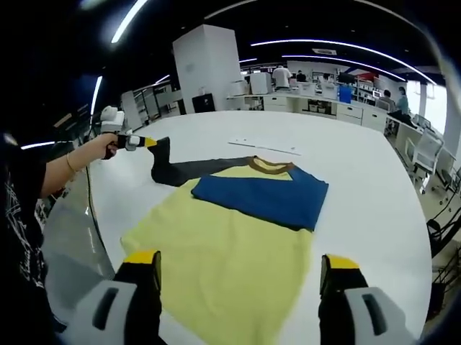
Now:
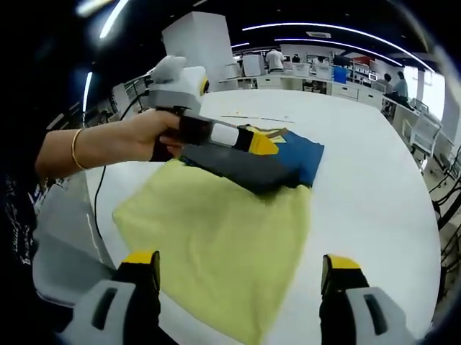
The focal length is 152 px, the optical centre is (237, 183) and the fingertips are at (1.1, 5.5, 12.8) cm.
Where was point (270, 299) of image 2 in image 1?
[271, 325]
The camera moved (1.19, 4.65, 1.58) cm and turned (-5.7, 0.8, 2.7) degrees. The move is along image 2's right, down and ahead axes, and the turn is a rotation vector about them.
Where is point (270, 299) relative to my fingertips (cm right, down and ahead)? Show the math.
Same point in image 1: (271, 325)
Lens distortion: too large to triangulate
Depth ≈ 12.8 cm
Right of the camera ≈ 3.6 cm
Down from the camera ≈ 12.8 cm
Offset = (right, down, depth) - fingertips = (3.6, 12.8, 12.8) - (1.1, 5.5, 12.8) = (2.5, 7.3, 0.0) cm
If I closed now, would that point be between the fingertips? no
